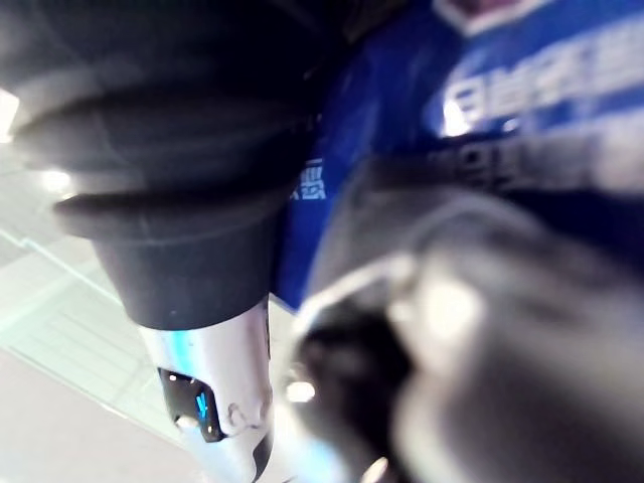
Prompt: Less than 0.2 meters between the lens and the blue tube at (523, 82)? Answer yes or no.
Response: Yes

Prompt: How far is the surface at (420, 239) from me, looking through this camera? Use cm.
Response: I'd estimate 6.9 centimeters.

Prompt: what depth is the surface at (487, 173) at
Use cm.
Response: That's 7.6 centimeters.

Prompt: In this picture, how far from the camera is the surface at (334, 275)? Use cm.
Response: 9.0 centimeters, roughly.

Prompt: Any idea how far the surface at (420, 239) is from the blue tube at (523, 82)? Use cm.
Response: My estimate is 4.4 centimeters.

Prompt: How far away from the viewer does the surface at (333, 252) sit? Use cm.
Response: Approximately 9.3 centimeters.

